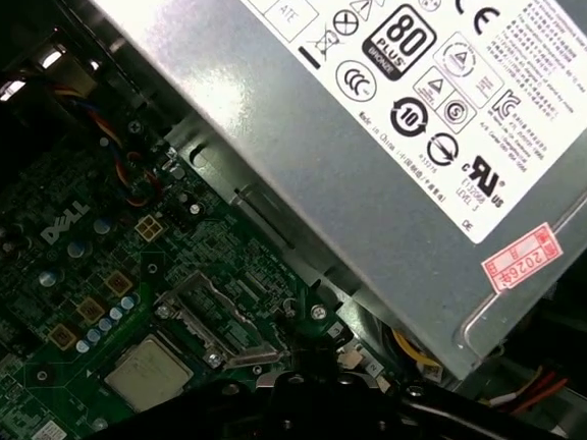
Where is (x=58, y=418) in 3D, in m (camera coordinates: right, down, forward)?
(-0.118, 0.099, 0.199)

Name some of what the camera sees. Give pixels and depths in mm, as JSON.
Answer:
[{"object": "power supply", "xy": [377, 125], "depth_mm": 70}]

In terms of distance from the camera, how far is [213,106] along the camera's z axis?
6.7cm

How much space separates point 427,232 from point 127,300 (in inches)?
6.51

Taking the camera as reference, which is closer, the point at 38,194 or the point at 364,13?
the point at 364,13

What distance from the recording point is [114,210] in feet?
0.66

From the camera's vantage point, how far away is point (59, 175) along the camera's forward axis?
0.651 feet

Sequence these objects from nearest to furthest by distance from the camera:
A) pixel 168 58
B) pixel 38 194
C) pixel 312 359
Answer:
pixel 168 58, pixel 312 359, pixel 38 194

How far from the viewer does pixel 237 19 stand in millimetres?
67

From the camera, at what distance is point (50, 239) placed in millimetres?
198

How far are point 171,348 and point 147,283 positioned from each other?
0.115 feet

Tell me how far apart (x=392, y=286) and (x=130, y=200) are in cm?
16.5

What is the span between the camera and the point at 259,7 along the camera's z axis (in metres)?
0.07

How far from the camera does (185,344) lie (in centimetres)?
20.4

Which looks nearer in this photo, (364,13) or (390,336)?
(364,13)

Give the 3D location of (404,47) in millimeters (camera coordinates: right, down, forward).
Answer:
(19, -30, 70)

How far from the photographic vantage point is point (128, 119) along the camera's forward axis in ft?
0.66

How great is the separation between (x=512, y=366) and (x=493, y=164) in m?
0.19
